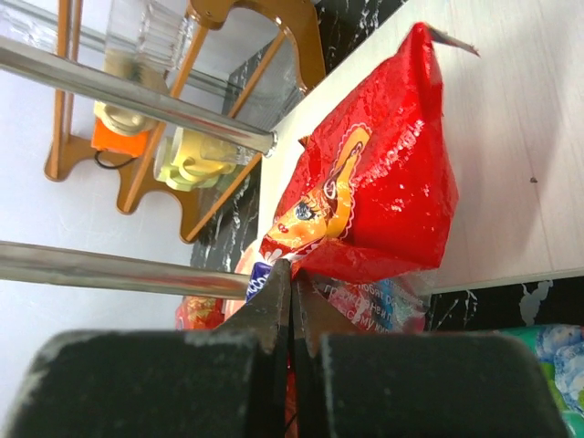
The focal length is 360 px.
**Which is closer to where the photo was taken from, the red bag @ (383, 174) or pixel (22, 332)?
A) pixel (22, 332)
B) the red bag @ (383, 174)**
B

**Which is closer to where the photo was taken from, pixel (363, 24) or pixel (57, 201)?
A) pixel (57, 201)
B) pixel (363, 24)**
B

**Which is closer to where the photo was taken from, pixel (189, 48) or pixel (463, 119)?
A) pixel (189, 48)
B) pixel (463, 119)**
B

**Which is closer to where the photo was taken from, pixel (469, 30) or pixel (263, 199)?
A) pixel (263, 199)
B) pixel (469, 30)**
B

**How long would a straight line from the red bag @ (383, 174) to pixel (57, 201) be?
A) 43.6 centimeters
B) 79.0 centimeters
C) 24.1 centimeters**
B

